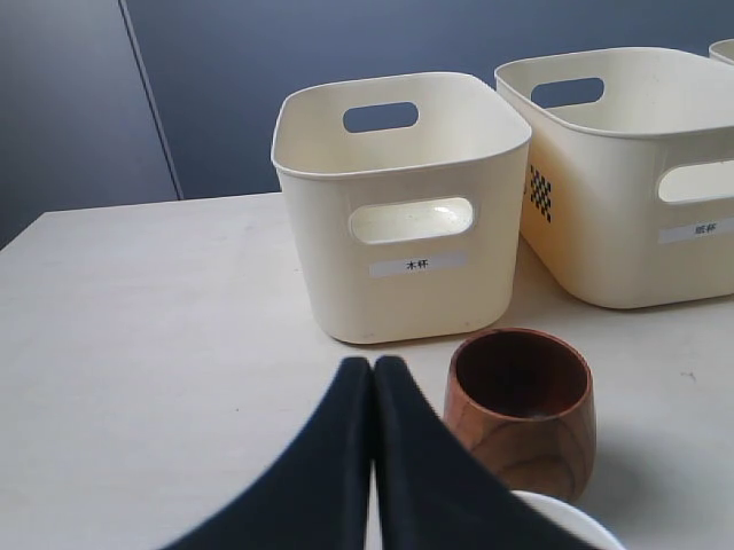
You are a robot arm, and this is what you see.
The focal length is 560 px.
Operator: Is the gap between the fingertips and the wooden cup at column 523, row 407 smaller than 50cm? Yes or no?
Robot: yes
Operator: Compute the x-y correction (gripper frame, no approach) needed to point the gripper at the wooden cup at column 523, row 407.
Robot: right 9.5cm, then down 14.0cm
